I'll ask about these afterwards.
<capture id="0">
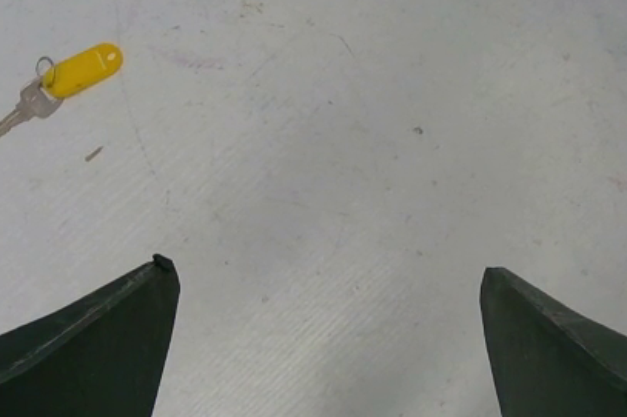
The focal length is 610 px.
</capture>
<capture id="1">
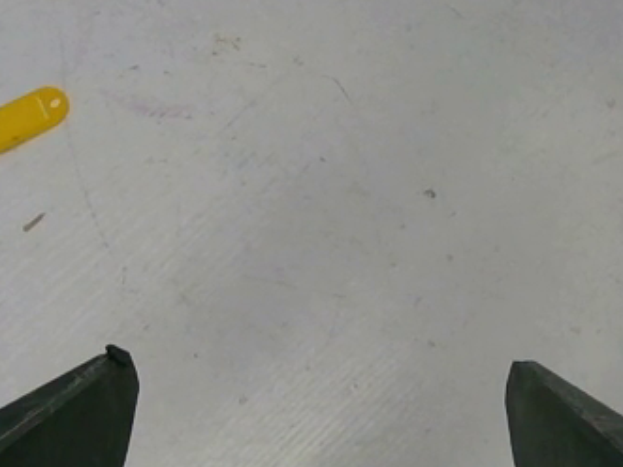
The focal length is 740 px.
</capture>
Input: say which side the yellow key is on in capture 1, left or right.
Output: Left.
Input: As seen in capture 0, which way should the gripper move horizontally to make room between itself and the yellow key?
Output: Right.
